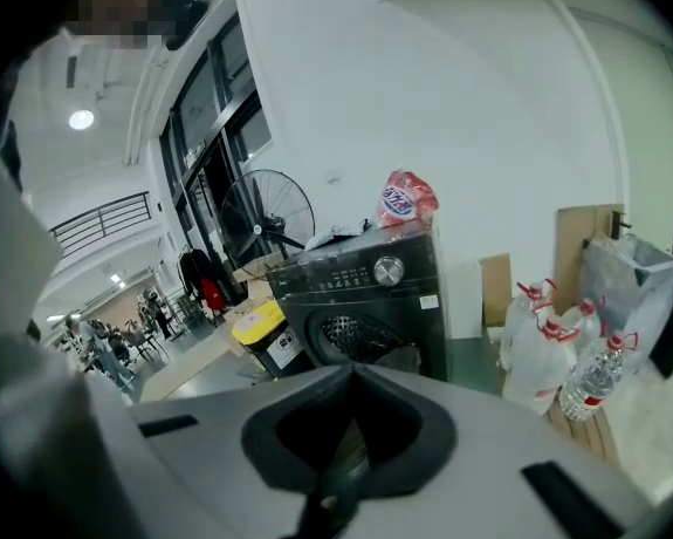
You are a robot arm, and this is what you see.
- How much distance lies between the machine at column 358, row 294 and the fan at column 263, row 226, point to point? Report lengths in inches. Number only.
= 38.2
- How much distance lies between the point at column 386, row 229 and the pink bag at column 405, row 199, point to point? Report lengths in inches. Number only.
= 4.9
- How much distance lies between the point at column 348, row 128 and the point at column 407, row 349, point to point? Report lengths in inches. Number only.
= 50.3
